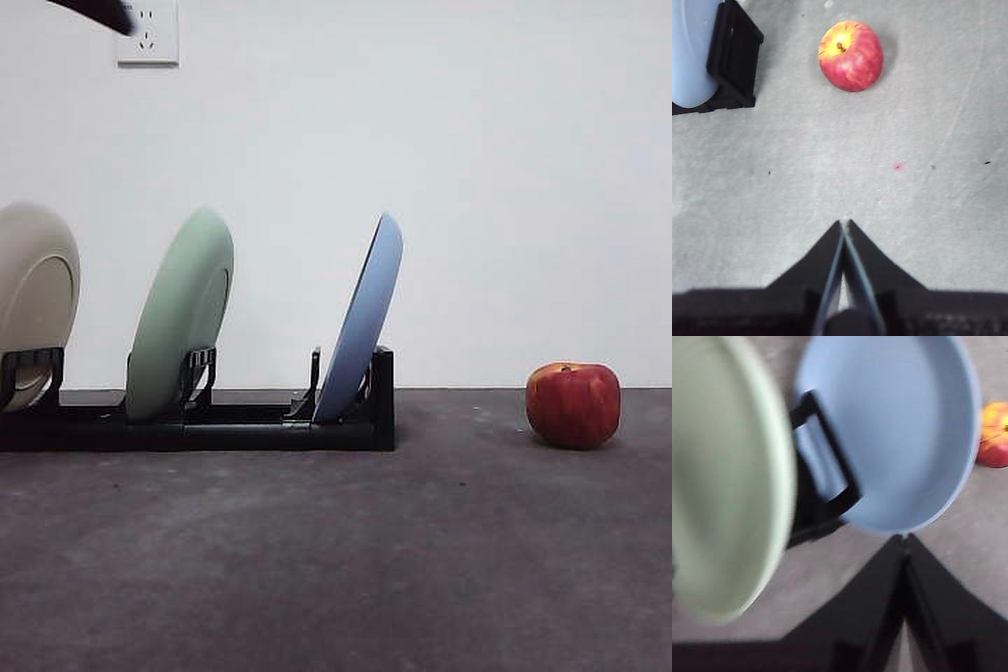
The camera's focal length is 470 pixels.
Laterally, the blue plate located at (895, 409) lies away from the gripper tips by 0.3 in left.
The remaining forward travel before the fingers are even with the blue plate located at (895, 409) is 11.3 in.
